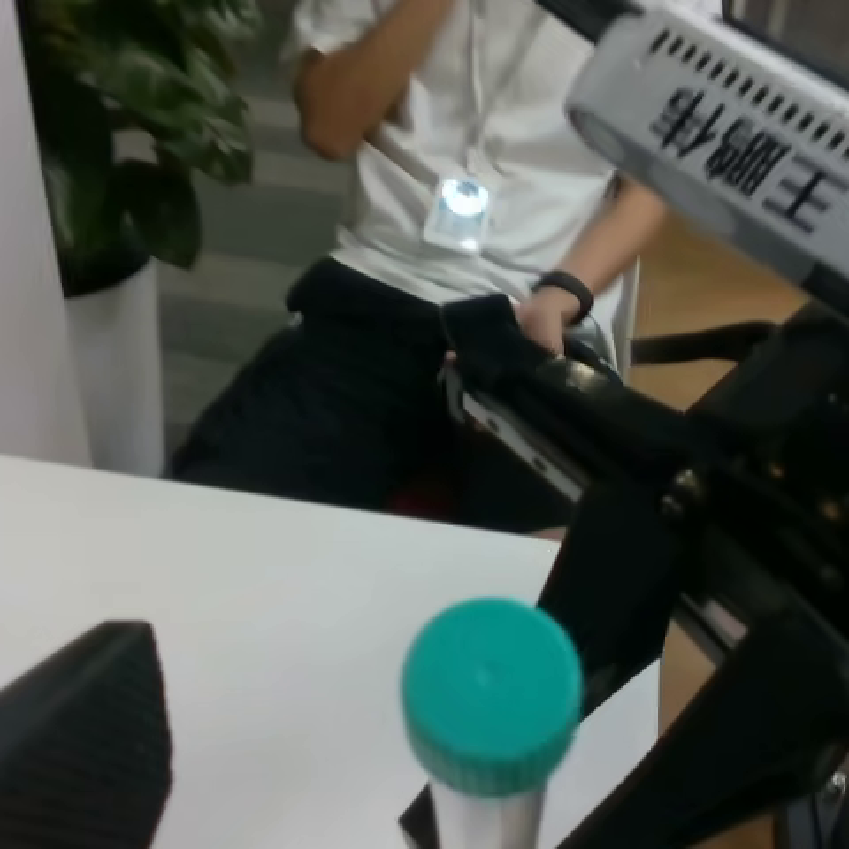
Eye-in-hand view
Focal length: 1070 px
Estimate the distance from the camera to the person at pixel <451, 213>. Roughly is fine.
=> Roughly 100 cm.
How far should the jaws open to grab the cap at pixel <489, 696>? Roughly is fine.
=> Roughly 2 cm.
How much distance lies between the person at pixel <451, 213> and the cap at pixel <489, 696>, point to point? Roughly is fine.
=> Roughly 91 cm.
